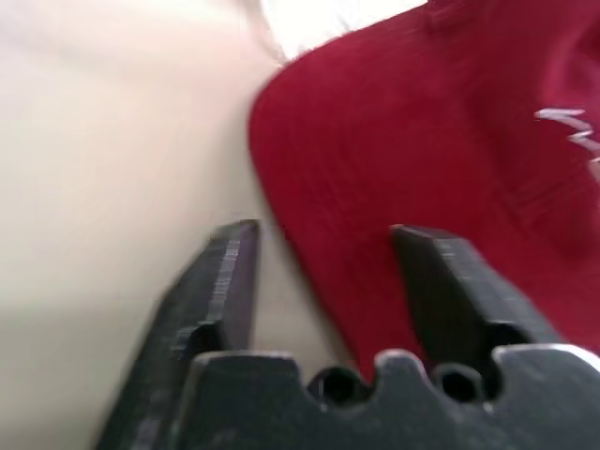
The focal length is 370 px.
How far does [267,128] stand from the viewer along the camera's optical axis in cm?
11.9

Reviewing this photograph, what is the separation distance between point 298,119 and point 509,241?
7.5cm

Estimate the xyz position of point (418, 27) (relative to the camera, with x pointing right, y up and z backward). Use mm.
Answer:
(45, 72, -134)

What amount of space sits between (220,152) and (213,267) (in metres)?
0.050

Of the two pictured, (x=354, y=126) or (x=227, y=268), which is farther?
(x=354, y=126)

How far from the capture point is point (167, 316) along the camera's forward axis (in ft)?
0.211

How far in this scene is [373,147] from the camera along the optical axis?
11.8 cm

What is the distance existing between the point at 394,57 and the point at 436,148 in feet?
0.122

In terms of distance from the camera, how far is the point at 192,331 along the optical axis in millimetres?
61

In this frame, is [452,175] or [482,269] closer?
[482,269]

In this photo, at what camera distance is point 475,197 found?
11.4 cm

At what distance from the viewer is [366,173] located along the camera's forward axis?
115 millimetres

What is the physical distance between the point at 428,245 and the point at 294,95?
0.069 m

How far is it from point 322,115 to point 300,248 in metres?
0.045

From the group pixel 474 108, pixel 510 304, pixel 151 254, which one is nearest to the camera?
pixel 510 304

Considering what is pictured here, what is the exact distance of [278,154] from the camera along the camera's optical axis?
116 millimetres

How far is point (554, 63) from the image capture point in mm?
123

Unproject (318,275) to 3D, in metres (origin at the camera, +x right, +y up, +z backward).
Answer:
(0.007, -0.014, -0.106)

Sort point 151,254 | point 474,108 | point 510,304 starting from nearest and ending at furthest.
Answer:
point 510,304, point 151,254, point 474,108

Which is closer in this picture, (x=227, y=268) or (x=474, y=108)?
(x=227, y=268)

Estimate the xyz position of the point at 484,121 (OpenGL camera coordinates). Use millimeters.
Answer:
(64, 35, -124)

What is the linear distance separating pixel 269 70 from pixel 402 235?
0.077 meters

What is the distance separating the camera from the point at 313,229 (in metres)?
0.108
